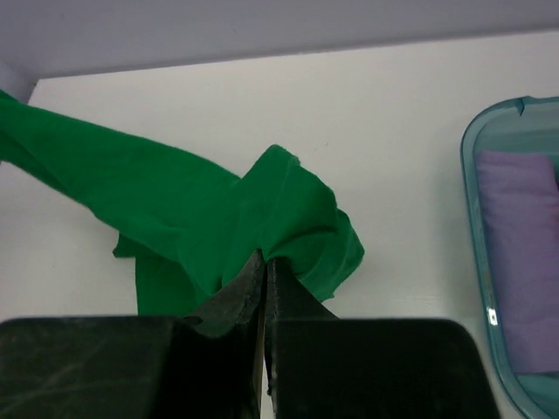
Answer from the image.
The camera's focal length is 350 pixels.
depth to point (265,287): 0.10 m
the pale lilac t-shirt at (520,253) range from camera: 0.38 m
far object the small white sticker at (491,317) vs point (313,312): the small white sticker at (491,317)
farther one between point (538,336) and point (456,134): point (456,134)
spatial distance the pale lilac t-shirt at (520,253) to the small white sticker at (491,317): 0.08 m
depth to point (481,243): 0.39 m
direct distance point (538,336)–point (236,62): 0.63 m
depth to point (236,62): 0.66 m
